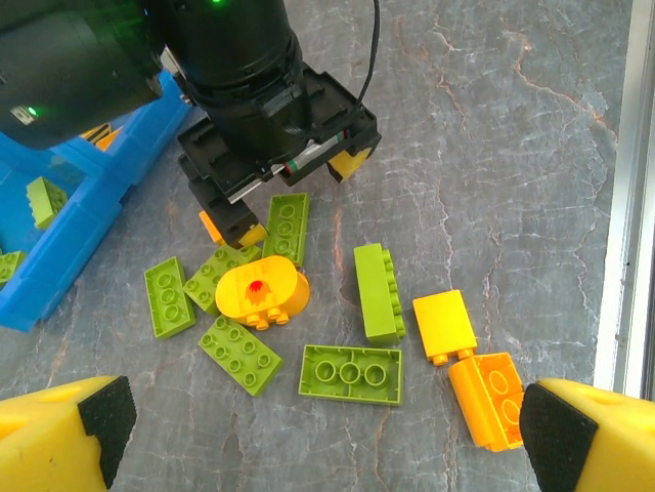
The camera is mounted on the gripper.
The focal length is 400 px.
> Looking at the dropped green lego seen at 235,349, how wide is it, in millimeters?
31
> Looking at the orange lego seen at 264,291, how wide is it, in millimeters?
45
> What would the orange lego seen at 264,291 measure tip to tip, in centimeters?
6.6
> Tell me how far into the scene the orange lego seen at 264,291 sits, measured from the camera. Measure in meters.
0.283
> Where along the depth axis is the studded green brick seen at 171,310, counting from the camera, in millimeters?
332
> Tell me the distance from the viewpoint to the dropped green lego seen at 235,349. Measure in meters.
0.295
